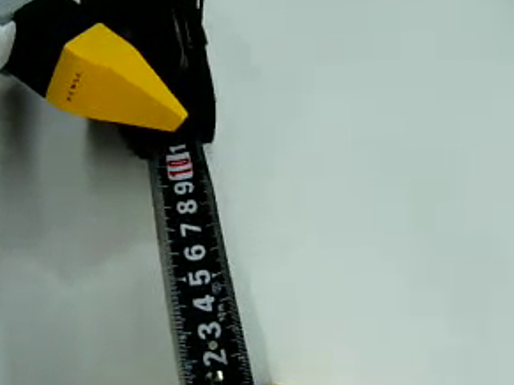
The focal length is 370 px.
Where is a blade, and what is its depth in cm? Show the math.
Location: (198, 286)
Edges: (171, 287), (231, 278)
Size in pixels = sqrt((231 - 171)^2 + (287 - 278)^2) = 61 px
True size ≈ 2.0 cm
Depth = focal length * true size / size in pixels = 370 * 2.0 / 61 = 12.1 cm
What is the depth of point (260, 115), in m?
0.183
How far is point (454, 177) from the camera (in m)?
0.154
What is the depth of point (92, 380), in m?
0.135
